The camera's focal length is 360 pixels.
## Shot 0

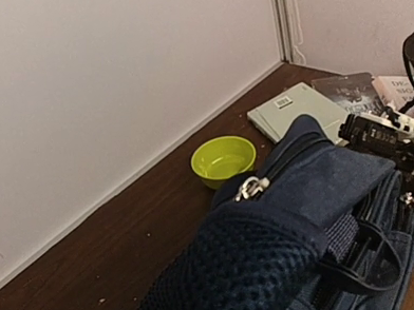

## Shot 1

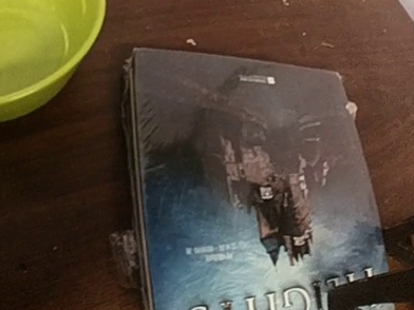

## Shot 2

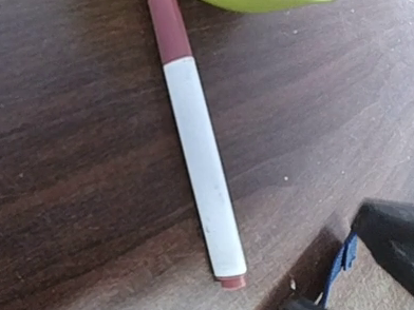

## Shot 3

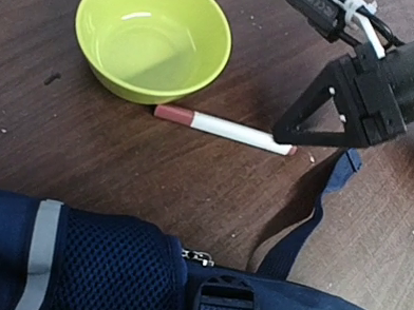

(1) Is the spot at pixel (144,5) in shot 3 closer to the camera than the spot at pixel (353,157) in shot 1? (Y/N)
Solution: N.
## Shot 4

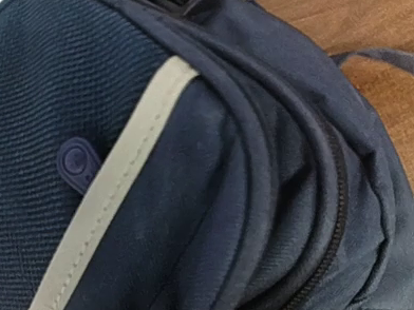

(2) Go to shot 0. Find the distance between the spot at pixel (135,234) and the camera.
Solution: 590 mm.
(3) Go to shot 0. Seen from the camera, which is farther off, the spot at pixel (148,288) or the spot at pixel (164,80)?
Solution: The spot at pixel (164,80).
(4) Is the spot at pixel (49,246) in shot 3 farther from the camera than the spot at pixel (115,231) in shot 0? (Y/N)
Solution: N.
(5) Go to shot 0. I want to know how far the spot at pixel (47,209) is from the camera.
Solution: 612 mm.
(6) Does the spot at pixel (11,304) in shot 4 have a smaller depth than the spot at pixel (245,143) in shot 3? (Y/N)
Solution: Y.
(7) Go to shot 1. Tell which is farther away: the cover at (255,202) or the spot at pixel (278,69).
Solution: The spot at pixel (278,69).
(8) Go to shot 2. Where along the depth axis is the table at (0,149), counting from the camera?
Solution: 101 mm.
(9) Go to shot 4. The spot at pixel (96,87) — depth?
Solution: 105 mm.
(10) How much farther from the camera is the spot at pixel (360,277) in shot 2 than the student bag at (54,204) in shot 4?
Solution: 93 mm.
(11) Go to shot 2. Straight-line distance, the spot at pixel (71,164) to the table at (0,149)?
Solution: 25 mm.
